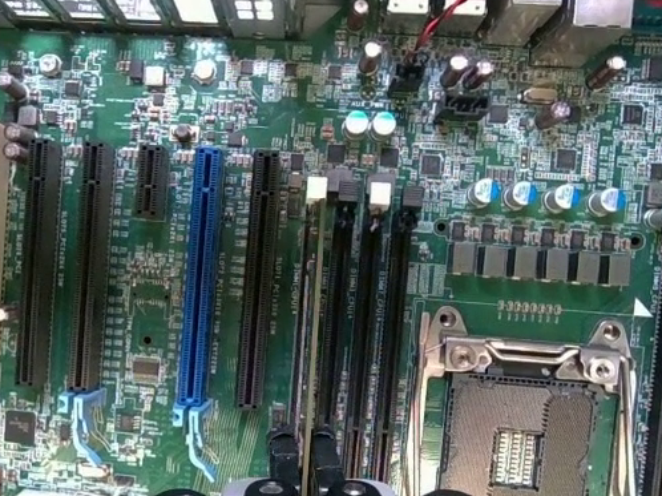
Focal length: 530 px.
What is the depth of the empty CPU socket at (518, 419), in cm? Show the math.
Real size ≈ 6.2 cm
Edge pixels: (442, 411), (619, 431)
Apparent size = √((619 - 442)² + (431 - 411)²) = 178 px
Distance from the camera = focal length × real size / apparent size = 530 × 6.2 / 178 = 18.5 cm
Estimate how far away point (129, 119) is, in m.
0.193
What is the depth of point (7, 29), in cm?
19.4
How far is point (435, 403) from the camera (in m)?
0.185
